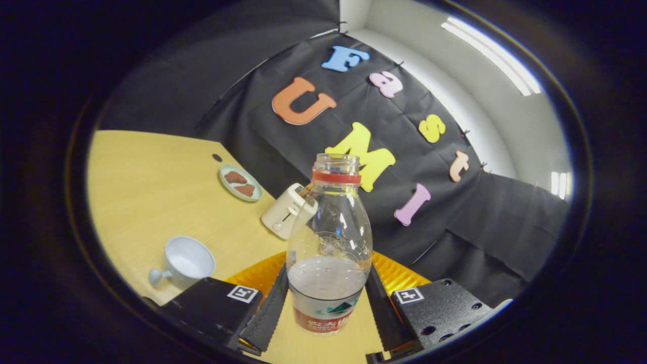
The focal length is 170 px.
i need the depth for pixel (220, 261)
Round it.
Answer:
27 centimeters
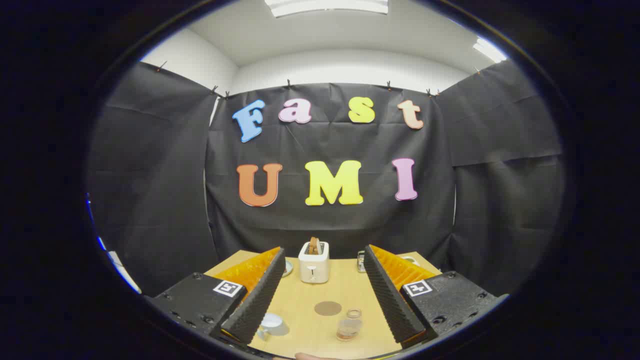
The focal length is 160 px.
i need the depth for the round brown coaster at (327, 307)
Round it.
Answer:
42 centimeters
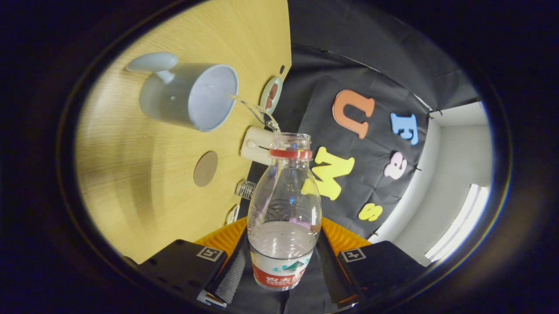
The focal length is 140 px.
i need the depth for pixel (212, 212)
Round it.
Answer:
45 centimeters
